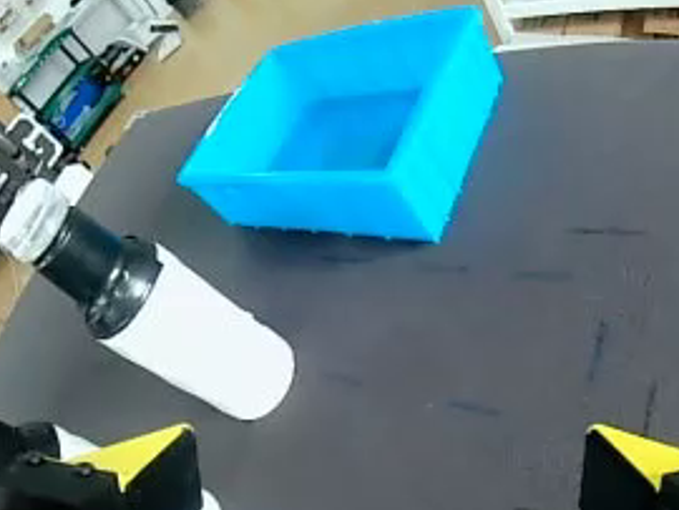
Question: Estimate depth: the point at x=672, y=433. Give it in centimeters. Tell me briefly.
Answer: Along the camera's viewing axis, the point at x=672, y=433 is 20.0cm out.

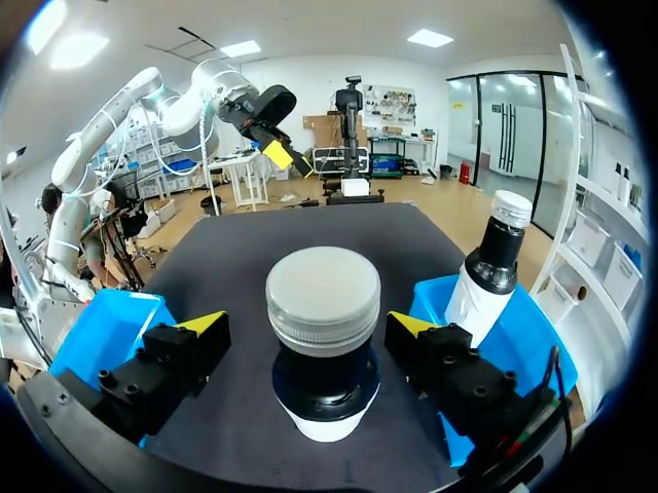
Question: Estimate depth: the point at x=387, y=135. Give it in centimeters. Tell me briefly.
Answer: Along the camera's viewing axis, the point at x=387, y=135 is 371.6cm out.

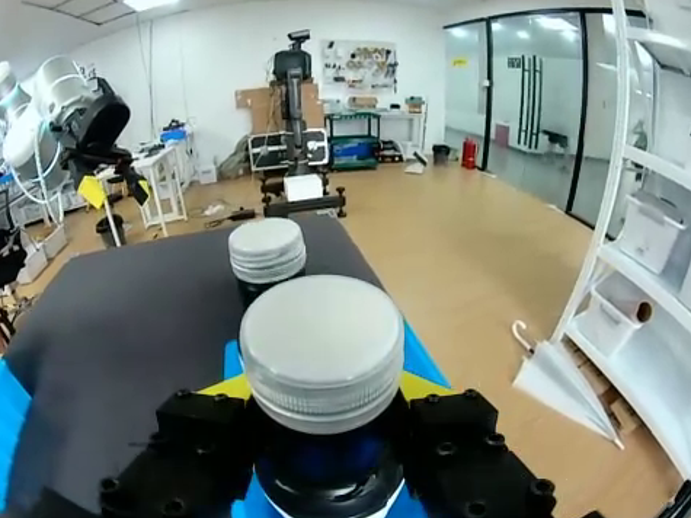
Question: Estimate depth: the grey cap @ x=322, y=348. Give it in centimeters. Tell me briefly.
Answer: Along the camera's viewing axis, the grey cap @ x=322, y=348 is 6.6cm out.

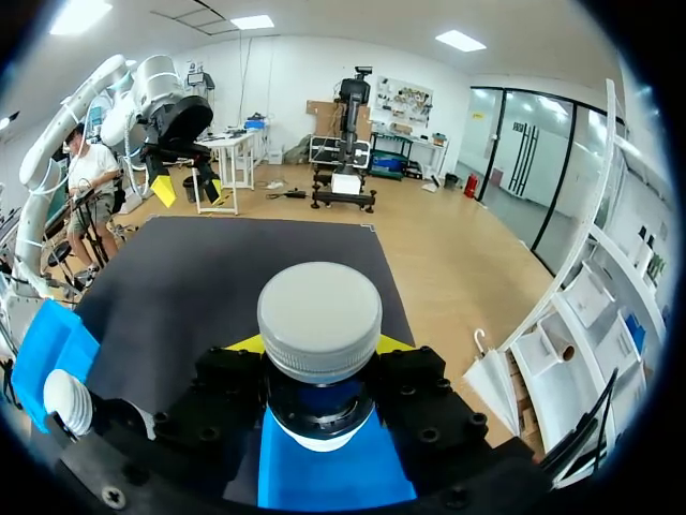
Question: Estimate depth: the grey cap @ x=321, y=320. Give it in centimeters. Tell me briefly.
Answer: Along the camera's viewing axis, the grey cap @ x=321, y=320 is 6.3cm out.

